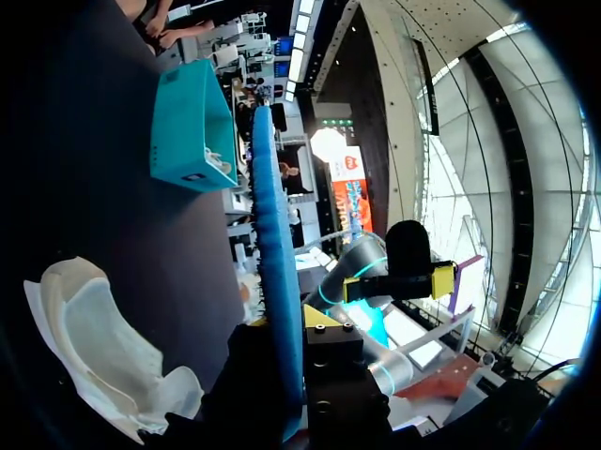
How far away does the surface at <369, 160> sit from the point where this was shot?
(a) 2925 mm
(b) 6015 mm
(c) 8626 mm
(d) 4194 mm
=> b
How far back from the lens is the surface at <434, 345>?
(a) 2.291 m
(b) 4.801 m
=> a
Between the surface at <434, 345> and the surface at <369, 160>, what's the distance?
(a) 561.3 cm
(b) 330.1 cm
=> a
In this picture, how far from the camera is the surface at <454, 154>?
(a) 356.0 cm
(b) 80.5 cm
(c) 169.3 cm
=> a
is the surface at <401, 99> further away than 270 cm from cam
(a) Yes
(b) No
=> a
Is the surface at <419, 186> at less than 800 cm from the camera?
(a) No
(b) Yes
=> b
